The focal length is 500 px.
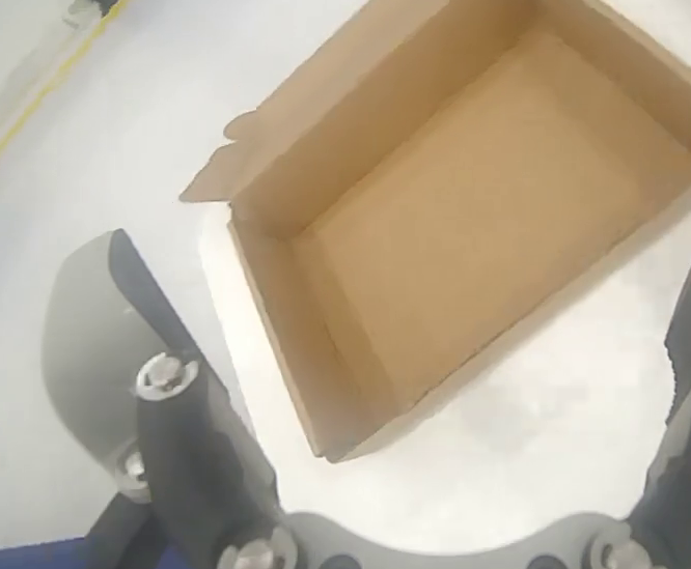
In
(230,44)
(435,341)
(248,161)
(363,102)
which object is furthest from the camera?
(230,44)

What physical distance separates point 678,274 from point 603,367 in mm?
75

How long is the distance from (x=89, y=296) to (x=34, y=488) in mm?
2395

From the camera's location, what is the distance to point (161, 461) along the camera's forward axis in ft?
0.266

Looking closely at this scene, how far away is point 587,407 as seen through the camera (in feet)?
0.961

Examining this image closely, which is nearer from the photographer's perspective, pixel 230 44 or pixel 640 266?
pixel 640 266

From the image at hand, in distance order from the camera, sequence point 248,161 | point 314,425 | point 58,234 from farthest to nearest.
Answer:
point 58,234
point 248,161
point 314,425

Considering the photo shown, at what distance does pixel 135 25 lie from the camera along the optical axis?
2542 mm

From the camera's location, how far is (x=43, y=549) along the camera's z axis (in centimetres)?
108.0

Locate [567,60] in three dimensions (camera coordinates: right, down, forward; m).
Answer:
(0.168, -0.173, 0.345)

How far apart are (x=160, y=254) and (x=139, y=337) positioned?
1961 mm

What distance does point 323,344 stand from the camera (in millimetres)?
409

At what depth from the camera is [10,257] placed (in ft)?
8.804

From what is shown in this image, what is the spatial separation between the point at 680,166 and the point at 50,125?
3170 mm

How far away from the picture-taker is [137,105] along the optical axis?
232.1cm

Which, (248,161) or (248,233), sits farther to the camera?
(248,161)

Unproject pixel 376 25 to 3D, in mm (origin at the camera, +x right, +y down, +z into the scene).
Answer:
(31, -292, 539)

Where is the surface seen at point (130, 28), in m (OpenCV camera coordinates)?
(-1.074, -1.274, 2.573)

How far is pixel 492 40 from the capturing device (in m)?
0.377

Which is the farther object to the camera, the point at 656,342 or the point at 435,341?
the point at 435,341

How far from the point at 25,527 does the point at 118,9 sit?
7.908 feet

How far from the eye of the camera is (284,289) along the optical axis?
422 millimetres

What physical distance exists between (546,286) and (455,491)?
151 mm
